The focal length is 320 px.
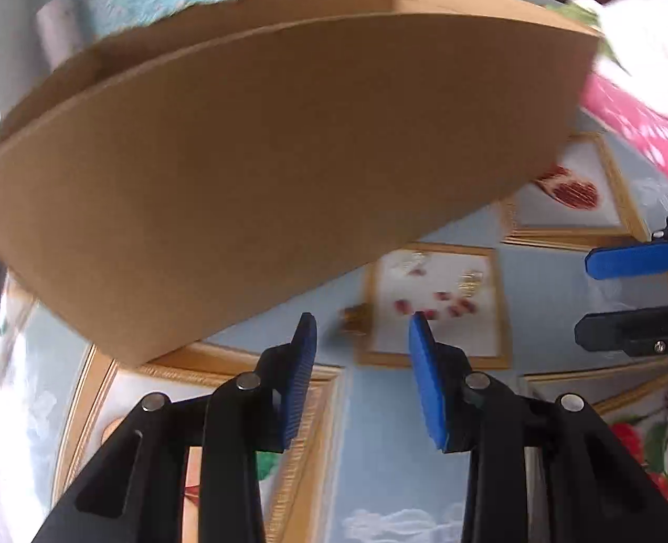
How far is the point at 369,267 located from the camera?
0.545 feet

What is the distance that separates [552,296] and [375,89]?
0.479 ft

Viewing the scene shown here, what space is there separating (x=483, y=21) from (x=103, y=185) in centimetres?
12.6

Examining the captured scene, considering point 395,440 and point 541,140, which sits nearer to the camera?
point 395,440

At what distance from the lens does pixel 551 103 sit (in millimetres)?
130

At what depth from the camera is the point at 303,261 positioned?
138 millimetres

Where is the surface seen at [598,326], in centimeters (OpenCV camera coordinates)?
(11.1, 2.7, 10.2)

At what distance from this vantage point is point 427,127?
107 mm

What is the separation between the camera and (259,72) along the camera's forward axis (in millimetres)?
65

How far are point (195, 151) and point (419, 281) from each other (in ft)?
0.405

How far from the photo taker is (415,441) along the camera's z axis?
12.0 centimetres

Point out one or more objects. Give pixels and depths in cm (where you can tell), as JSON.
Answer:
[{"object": "paper roll", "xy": [60, 31]}, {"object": "large open cardboard box", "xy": [277, 134], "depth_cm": 8.3}]

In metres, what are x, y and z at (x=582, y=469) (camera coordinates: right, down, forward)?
(0.055, 0.048, 0.047)

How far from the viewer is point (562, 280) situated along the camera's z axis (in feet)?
0.507

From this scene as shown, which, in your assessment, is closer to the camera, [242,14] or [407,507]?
[407,507]

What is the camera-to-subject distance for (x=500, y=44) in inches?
3.38

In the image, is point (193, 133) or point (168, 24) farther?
point (168, 24)

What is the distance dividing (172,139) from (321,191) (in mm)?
55
